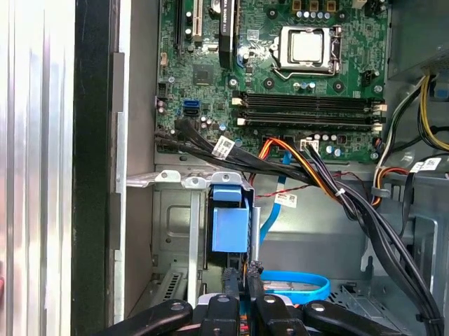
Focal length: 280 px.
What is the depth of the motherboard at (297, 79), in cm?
30.1
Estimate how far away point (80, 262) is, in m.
0.15
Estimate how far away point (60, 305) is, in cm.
33.3
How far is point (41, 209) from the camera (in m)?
0.32
